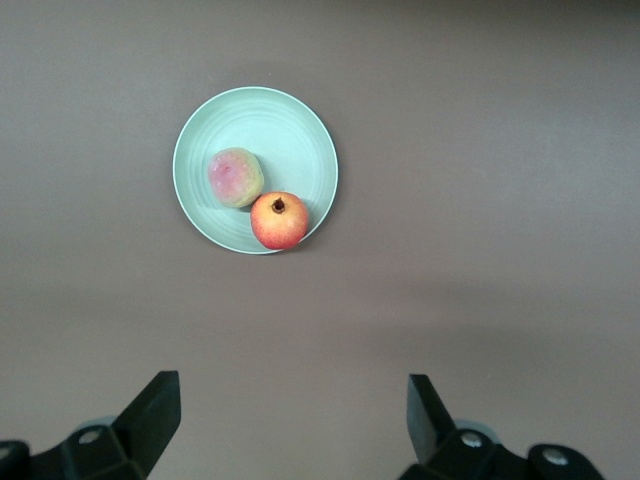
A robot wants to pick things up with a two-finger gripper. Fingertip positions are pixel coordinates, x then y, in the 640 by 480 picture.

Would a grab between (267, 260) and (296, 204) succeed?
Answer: No

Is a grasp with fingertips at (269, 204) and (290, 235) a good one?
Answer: No

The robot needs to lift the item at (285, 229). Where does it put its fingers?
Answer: [[259, 193], [299, 246]]

